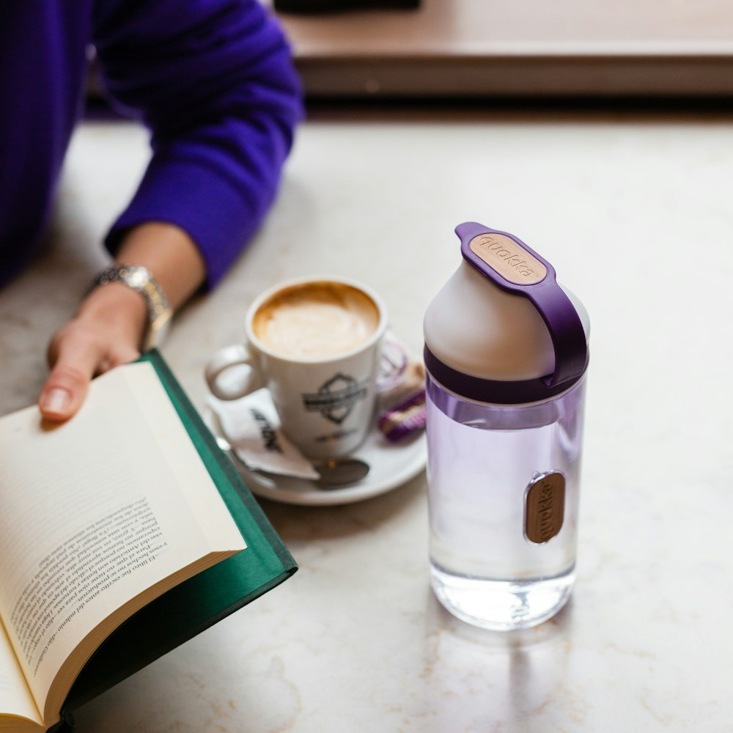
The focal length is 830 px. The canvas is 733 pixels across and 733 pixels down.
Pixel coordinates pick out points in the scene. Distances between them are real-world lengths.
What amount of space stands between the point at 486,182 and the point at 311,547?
62cm

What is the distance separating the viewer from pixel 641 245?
0.96 m

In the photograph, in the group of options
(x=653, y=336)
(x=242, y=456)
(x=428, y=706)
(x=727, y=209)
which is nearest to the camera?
(x=428, y=706)

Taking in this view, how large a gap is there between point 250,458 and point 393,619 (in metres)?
0.18

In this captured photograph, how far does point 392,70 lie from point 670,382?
708 mm

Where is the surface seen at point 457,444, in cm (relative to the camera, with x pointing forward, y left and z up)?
(51, -6, -5)

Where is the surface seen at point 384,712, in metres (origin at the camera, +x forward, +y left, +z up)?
(0.53, -0.01, -0.22)

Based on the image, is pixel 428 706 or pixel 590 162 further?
pixel 590 162

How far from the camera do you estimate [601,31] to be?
1252 millimetres

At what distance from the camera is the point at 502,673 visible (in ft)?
1.78

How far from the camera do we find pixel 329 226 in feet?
3.37

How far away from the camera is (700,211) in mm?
999

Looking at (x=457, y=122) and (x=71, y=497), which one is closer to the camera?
(x=71, y=497)

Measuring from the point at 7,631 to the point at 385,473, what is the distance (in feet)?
0.97

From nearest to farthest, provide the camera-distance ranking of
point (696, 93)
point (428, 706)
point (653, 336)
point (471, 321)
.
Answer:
1. point (471, 321)
2. point (428, 706)
3. point (653, 336)
4. point (696, 93)

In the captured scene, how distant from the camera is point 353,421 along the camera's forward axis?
0.68m

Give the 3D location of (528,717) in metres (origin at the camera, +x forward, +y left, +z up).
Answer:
(0.52, -0.10, -0.22)

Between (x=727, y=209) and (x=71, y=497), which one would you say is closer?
(x=71, y=497)

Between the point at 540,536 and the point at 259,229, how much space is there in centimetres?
64

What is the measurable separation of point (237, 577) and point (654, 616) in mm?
290

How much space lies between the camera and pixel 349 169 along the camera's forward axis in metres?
1.15

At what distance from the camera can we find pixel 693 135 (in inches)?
45.1

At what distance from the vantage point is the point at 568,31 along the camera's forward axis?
1254 mm
